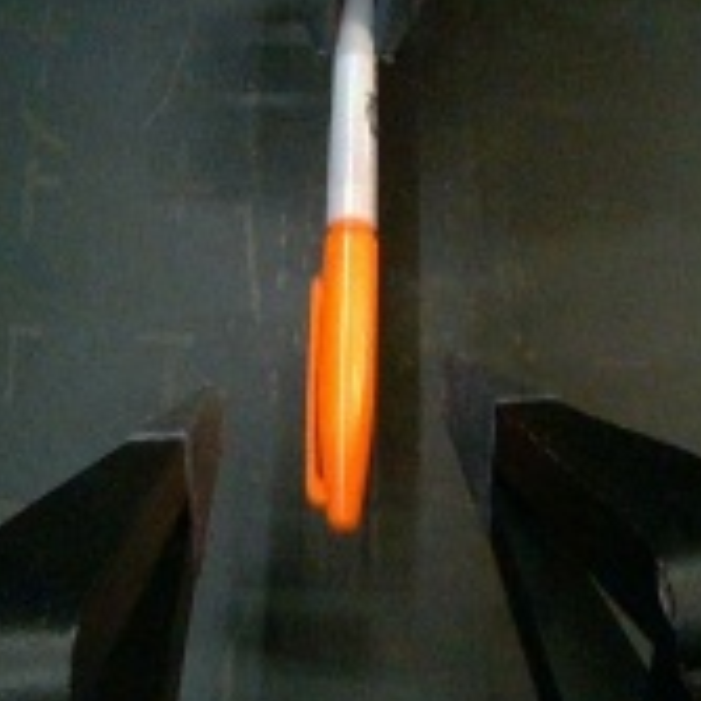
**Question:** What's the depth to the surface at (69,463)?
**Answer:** The surface at (69,463) sits about 7.6 inches away.

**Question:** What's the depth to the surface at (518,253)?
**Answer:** The surface at (518,253) sits about 7.9 inches away.

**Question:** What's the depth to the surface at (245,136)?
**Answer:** The surface at (245,136) sits about 8.1 inches away.

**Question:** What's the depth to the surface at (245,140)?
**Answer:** The surface at (245,140) sits about 8.1 inches away.

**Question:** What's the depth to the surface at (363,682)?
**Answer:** The surface at (363,682) sits about 7.4 inches away.

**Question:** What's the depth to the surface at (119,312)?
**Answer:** The surface at (119,312) sits about 7.8 inches away.

